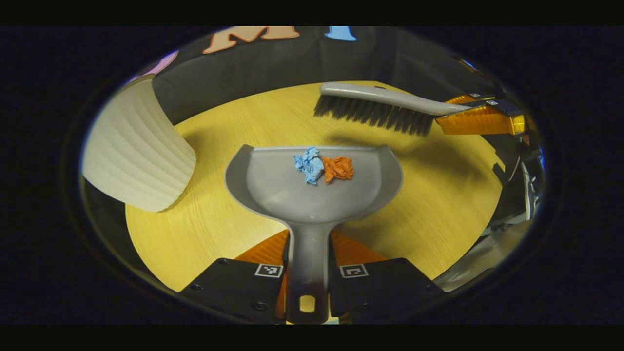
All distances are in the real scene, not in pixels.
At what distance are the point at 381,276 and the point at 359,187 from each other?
0.455 feet

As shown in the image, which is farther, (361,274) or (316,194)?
(316,194)

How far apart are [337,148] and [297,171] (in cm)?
7.1

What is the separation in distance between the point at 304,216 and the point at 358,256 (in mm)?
88

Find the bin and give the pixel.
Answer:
[136,156]

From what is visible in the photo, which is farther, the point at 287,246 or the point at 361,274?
the point at 287,246

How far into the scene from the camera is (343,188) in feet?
0.624

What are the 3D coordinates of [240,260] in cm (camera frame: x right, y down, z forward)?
(-4.6, 6.1, 8.0)

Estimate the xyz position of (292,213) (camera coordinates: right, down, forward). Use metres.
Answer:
(-0.021, 0.045, 0.171)

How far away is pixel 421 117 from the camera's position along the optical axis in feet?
0.464

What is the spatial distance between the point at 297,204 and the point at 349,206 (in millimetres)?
61

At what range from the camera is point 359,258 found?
8.7 centimetres

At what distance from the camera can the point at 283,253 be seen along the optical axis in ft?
0.310

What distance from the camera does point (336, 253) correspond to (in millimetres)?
94

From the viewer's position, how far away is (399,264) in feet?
0.220

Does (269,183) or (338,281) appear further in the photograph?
(269,183)

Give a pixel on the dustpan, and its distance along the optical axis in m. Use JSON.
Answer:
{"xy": [312, 187], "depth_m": 0.193}

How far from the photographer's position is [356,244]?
10.5cm

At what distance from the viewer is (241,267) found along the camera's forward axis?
68 millimetres
